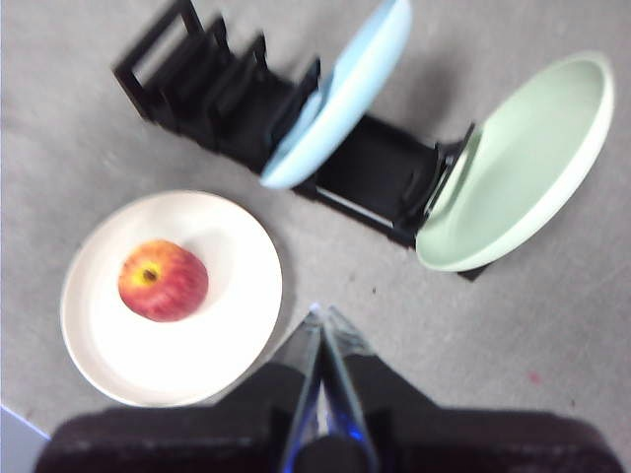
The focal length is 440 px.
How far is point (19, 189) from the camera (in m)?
0.48
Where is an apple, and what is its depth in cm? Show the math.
Location: (165, 281)
Endpoints: (126, 262), (201, 303)
Size in the image = sqrt((201 - 126)^2 + (303 - 262)^2) = 85 px
Physical size ≈ 7.2 cm
Depth = focal length * physical size / size in the image = 440 * 7.2 / 85 = 37.3 cm
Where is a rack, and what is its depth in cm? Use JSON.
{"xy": [238, 103], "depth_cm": 48.9}
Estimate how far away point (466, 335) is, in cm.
41.3
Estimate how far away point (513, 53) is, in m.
0.53
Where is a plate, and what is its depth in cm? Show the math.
Location: (222, 315)
Endpoints: (61, 298), (280, 298)
Size in the image = 280 - 61 = 219 px
Physical size ≈ 19.8 cm
Depth = focal length * physical size / size in the image = 440 * 19.8 / 219 = 39.8 cm
